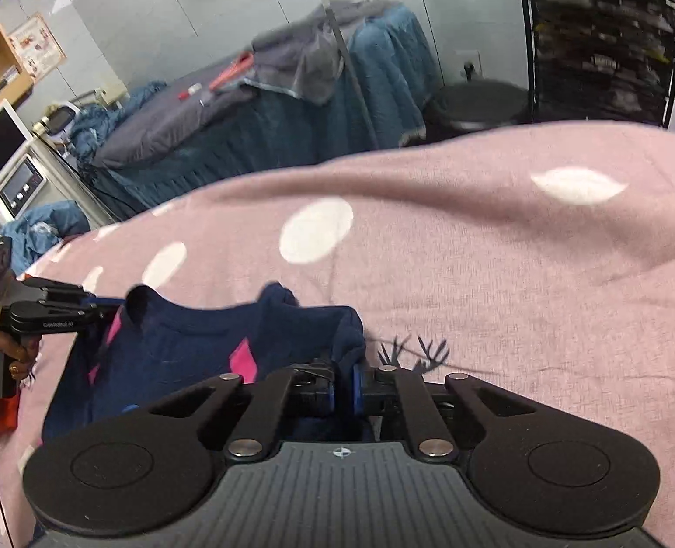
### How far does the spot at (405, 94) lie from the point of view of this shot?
Roughly 0.706 m

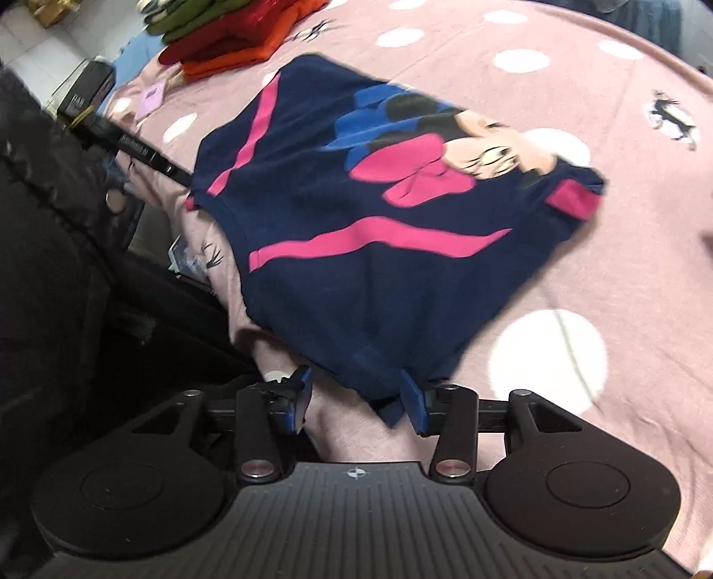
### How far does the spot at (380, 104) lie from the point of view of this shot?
Roughly 0.282 m

